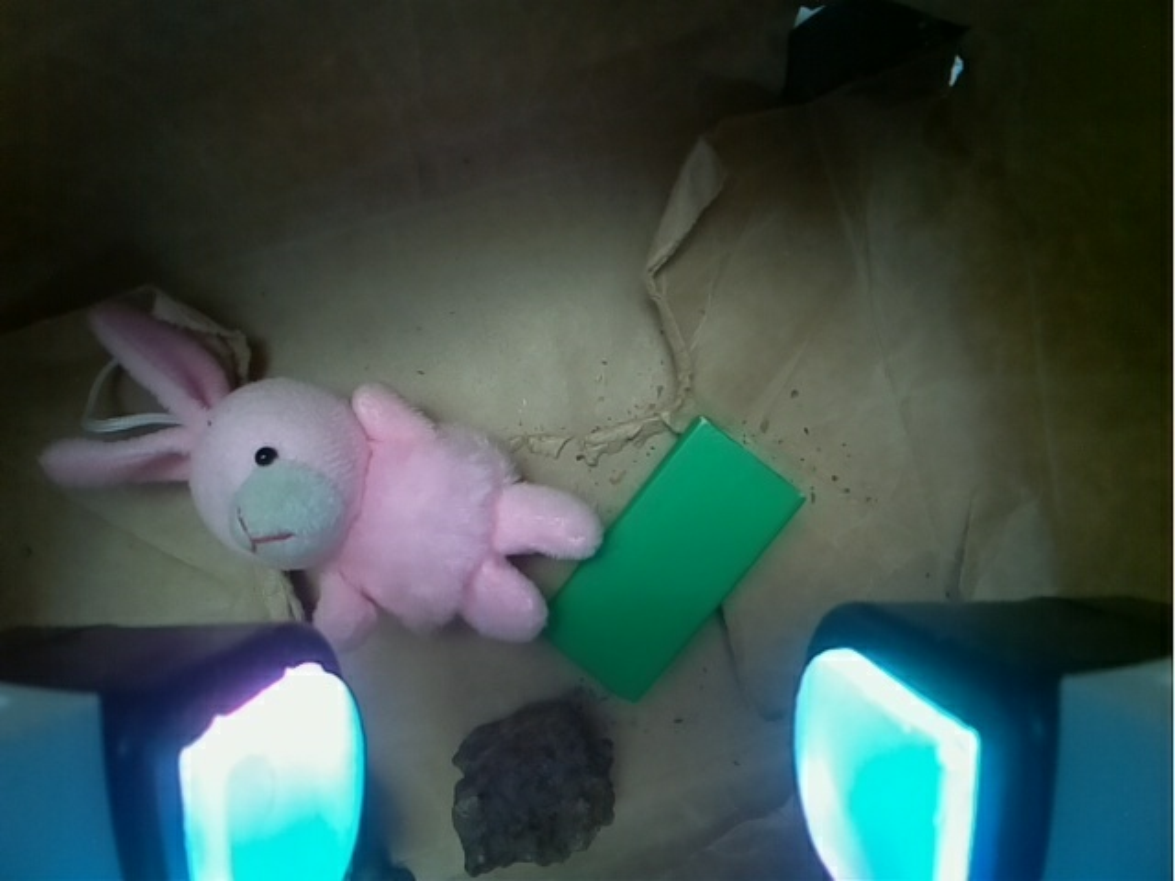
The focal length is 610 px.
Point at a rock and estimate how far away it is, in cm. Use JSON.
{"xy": [535, 784], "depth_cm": 13.0}
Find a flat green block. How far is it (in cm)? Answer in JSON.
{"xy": [678, 557], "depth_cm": 13.3}
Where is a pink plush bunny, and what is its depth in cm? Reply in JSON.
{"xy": [340, 498], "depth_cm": 11.1}
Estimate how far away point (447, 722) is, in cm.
14.9
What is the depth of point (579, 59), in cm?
12.4
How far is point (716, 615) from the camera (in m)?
0.153
